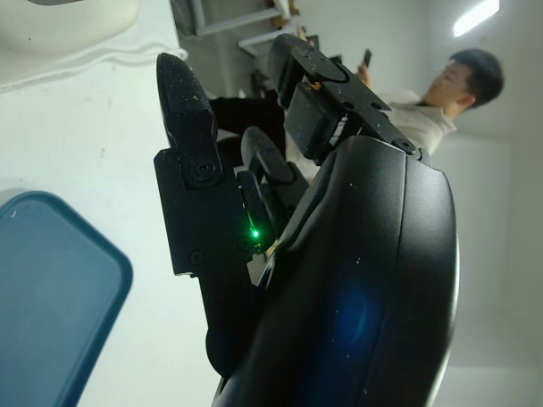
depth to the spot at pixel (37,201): 0.24 m
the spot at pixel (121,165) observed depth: 0.35 m
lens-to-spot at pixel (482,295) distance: 2.99 m
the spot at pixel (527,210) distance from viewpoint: 2.60 m
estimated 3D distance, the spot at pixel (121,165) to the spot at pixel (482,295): 3.81 m
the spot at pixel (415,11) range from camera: 2.56 m
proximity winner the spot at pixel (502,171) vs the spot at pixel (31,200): The spot at pixel (31,200)
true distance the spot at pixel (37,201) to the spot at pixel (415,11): 3.39 m
